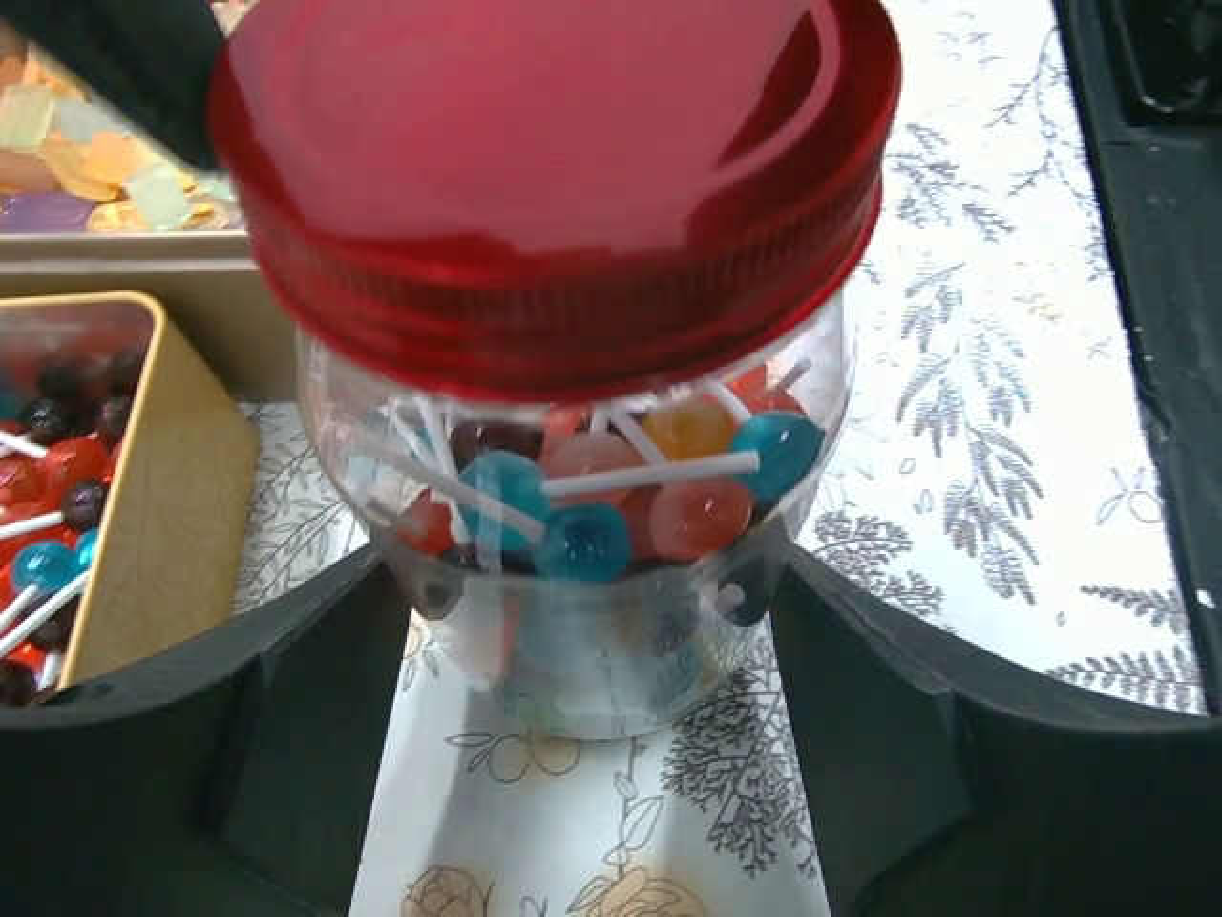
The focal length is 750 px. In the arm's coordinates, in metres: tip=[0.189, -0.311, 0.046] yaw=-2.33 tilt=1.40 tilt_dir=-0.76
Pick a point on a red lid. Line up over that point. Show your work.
Red lid: at (556, 172)
Spot straight below the gripper: (589, 556)
Gap right in the image ≈ 0.000 m
Gap up in the image ≈ -0.013 m, ignoring height (the point only appears above the landing spot because of the viewpoint)
Image right, in the arm's axes = (cos(yaw), sin(yaw)) = (cos(-2.33), sin(-2.33)) = (-0.688, -0.725)
Image up, in the arm's axes = (-sin(yaw), cos(yaw)) = (0.725, -0.688)
Move = gap right × image right + gap up × image up = 0.000 × (-0.688, -0.725) + (-0.013) × (0.725, -0.688) = (-0.009, 0.009) m
New position = tip + move = (0.189, -0.311) + (-0.009, 0.009) = (0.180, -0.302) m
Distance to move = √((-0.009)² + 0.009²) = 0.013 m
Already lined up (within 0.02 m)? 0.013 < 0.02, so yes
